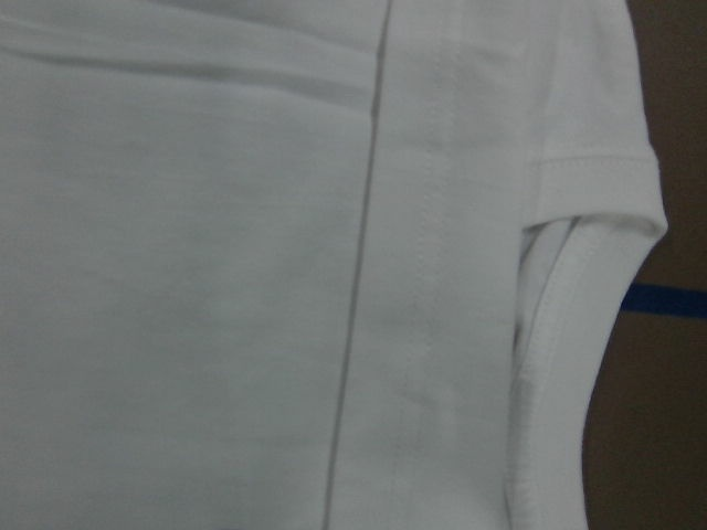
What's the depth of the spot at (409, 456) in this frame, in centimeters? Answer in JSON.
Answer: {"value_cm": 15.5}
What's the depth of the spot at (229, 237) in this frame, in centimeters? Answer in JSON.
Answer: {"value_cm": 15.1}
What's the depth of the spot at (335, 142) in this frame, in centimeters? Answer in JSON.
Answer: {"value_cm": 15.8}
What's the depth of the spot at (419, 212) in this frame, in centimeters? Answer in JSON.
Answer: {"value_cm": 16.1}
